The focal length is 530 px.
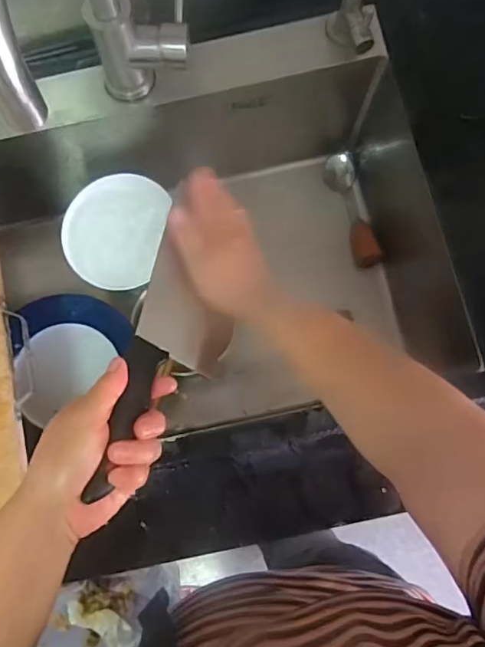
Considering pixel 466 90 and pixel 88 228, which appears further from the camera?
pixel 88 228

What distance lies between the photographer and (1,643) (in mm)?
283

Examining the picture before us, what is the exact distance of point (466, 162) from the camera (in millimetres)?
565

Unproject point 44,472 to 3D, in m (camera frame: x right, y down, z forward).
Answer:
(-0.123, 0.092, 0.319)

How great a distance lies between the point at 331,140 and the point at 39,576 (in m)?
0.666

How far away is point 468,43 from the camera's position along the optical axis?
58.7cm

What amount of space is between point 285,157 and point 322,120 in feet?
0.233

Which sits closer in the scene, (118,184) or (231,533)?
(231,533)

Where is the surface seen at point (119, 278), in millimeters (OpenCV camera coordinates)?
(-150, -54, 635)

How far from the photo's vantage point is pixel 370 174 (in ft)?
2.332

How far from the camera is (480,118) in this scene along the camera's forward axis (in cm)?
57.3

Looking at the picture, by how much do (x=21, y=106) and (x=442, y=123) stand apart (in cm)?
45.3

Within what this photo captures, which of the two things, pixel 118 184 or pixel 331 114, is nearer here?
pixel 118 184

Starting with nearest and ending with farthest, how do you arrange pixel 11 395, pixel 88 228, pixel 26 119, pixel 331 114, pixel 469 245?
1. pixel 26 119
2. pixel 11 395
3. pixel 469 245
4. pixel 88 228
5. pixel 331 114

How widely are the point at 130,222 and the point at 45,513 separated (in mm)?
424

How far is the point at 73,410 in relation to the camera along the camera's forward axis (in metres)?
0.334

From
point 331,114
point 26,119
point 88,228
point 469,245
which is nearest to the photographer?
point 26,119

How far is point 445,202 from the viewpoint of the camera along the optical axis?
0.551m

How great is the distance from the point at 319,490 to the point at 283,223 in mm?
370

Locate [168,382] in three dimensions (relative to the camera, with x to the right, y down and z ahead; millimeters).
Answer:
(-57, 45, 398)

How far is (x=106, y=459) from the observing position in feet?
1.096

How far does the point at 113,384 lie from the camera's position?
35.5 centimetres
